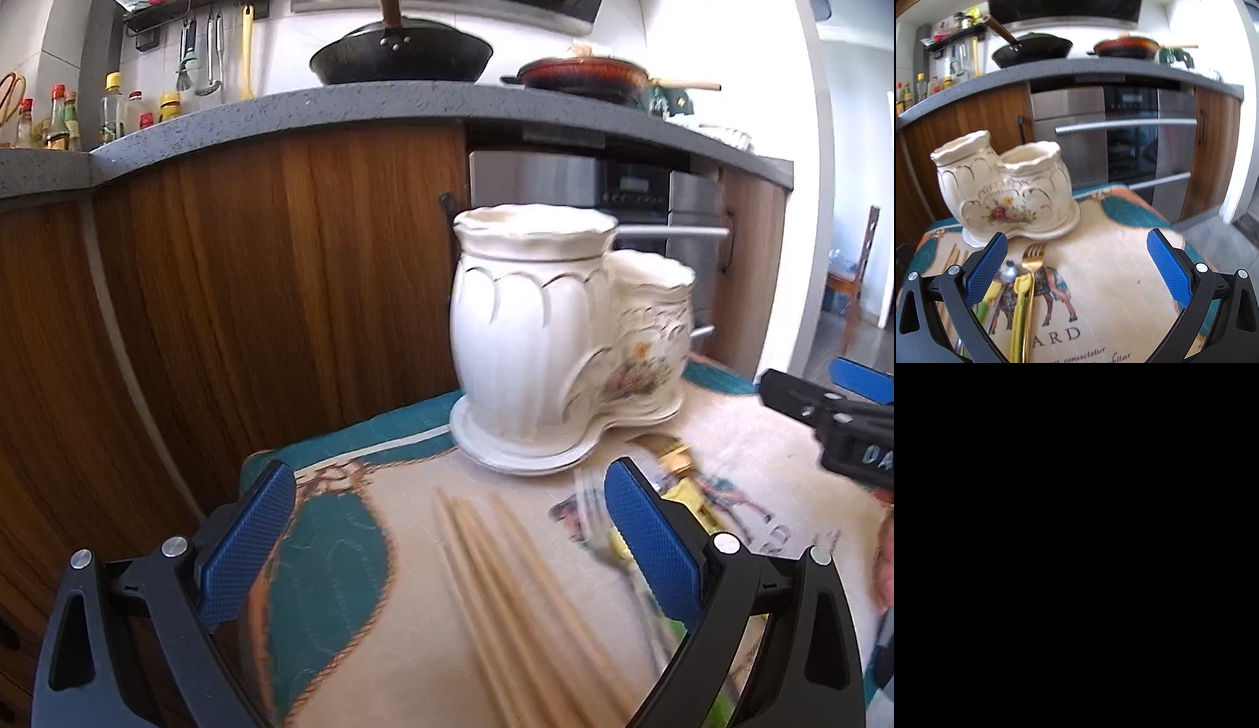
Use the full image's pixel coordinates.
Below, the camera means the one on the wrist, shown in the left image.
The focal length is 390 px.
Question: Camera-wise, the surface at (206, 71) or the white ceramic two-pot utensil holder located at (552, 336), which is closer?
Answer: The white ceramic two-pot utensil holder located at (552, 336)

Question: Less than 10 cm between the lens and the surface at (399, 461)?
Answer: No

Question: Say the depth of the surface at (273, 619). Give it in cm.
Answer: Roughly 14.4 cm

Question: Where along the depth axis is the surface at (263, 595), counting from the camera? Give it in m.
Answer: Roughly 0.158 m

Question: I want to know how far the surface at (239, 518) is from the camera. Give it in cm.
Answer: Roughly 7.6 cm

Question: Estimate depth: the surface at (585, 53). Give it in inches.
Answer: Roughly 26.1 in

